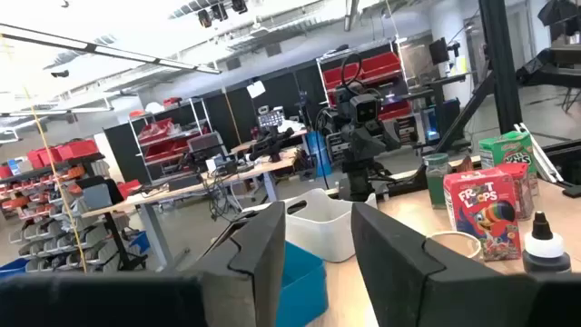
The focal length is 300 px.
Depth-wise, along the approach, the red cereal box @ x=478, y=191 lies in front of the fingers by 26.9 cm.
The side offset from the fingertips to the red cereal box @ x=478, y=191 works out to 24.3 cm to the right.
